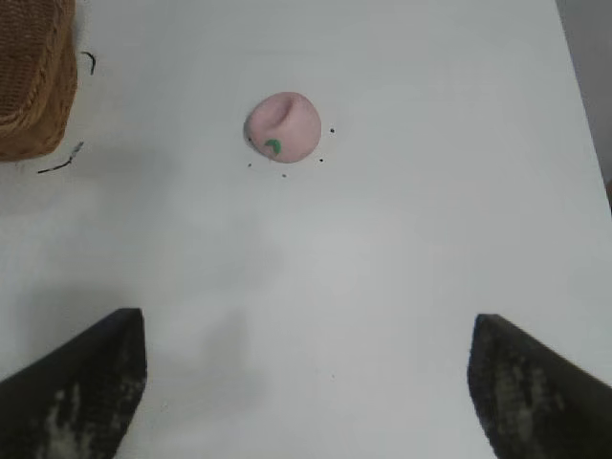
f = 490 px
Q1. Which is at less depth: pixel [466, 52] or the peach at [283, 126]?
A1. The peach at [283, 126].

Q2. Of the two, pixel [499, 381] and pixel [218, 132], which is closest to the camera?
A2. Pixel [499, 381].

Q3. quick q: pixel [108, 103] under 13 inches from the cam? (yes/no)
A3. No.

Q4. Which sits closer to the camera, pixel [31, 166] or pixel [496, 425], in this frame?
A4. Pixel [496, 425].

